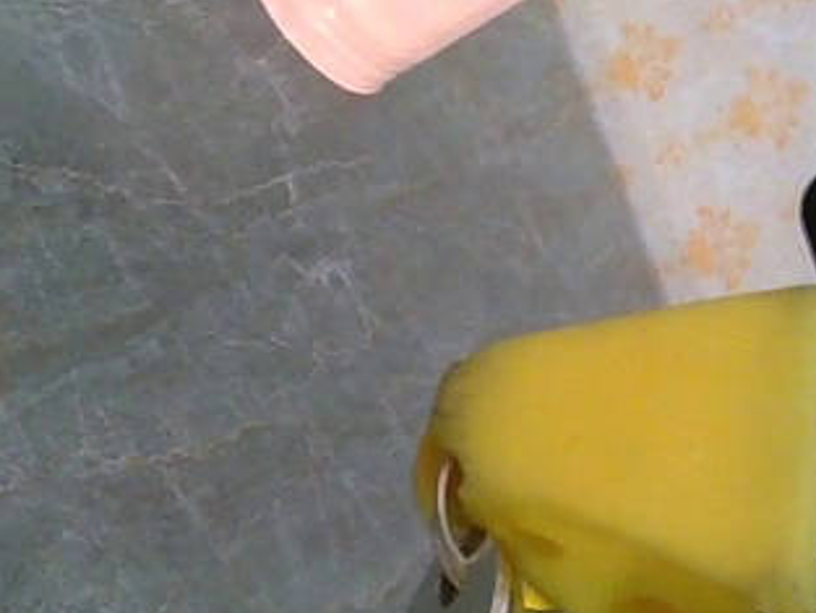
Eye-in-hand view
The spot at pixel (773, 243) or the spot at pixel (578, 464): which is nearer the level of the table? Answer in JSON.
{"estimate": "spot at pixel (773, 243)"}

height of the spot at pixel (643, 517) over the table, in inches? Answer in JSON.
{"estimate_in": 5.3}

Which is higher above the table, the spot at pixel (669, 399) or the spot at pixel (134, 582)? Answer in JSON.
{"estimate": "spot at pixel (669, 399)"}

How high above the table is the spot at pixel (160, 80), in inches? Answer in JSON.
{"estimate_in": 0.0}

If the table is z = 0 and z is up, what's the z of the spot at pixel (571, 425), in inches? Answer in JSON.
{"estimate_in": 5.1}

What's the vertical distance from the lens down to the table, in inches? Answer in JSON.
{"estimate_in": 6.5}

